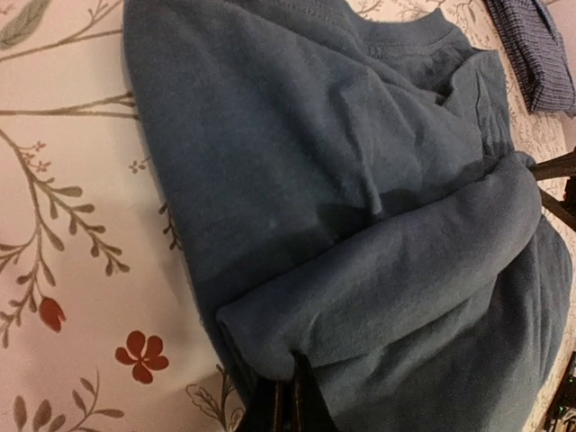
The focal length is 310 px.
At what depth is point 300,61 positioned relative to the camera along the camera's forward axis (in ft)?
0.34

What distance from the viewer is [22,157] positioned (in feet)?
0.23

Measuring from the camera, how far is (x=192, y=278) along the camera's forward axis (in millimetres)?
91

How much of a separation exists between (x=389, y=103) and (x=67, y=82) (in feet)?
0.41

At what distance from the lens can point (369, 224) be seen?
11.8cm

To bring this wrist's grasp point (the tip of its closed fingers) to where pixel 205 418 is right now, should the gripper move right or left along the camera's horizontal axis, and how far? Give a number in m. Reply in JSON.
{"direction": "left", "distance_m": 0.028}

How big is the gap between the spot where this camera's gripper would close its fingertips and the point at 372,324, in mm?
34

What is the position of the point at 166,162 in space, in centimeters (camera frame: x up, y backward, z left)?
(1.5, -8.9, 3.7)

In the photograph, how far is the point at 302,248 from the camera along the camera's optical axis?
106mm

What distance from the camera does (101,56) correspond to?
3.23 inches

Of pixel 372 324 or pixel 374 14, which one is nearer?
pixel 372 324

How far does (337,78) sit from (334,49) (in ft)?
0.06

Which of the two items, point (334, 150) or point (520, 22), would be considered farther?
point (520, 22)

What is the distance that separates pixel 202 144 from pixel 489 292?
0.555ft

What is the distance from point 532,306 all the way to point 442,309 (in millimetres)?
108

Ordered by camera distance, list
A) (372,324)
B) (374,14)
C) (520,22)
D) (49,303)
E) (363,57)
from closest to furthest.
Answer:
(49,303) → (372,324) → (363,57) → (374,14) → (520,22)

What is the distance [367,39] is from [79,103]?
136 mm

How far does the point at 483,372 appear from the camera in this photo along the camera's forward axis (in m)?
0.12

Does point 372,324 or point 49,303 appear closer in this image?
point 49,303

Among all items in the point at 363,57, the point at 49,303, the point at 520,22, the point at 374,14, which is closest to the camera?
the point at 49,303

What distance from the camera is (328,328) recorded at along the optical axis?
97 mm

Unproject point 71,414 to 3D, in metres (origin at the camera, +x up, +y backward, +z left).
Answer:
(-0.064, -0.066, 0.068)

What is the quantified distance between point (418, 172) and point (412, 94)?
0.04 metres

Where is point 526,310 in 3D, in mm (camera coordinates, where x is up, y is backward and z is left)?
(-62, -146, -153)

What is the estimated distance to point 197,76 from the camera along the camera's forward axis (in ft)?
0.30

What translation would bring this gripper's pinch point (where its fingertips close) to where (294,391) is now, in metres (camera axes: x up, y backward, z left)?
(0.005, 0.022, -0.002)

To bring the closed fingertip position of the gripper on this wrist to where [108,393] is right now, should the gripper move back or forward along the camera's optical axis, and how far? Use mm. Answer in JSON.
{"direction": "back", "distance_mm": 20}
